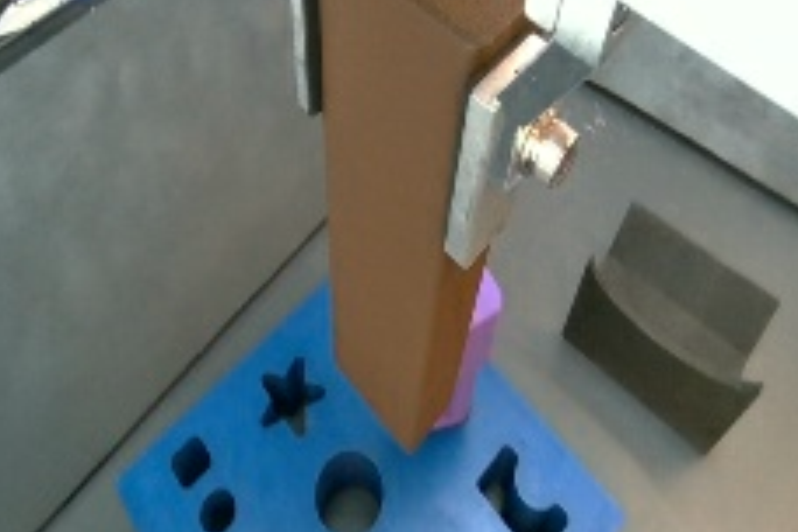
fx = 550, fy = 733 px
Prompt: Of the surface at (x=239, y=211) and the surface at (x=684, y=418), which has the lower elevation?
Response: The surface at (x=684, y=418).

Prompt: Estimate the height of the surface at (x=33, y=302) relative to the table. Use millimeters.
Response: 79 millimeters.

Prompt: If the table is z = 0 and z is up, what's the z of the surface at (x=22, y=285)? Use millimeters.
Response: 88 millimeters.

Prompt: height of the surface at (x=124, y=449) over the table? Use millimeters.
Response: 0 millimeters.

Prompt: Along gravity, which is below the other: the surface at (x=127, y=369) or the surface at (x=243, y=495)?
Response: The surface at (x=127, y=369).

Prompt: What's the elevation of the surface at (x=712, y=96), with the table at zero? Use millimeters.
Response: 34 millimeters.

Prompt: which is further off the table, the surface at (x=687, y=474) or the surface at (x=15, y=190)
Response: The surface at (x=15, y=190).

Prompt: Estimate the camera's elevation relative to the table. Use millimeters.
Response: 389 millimeters.

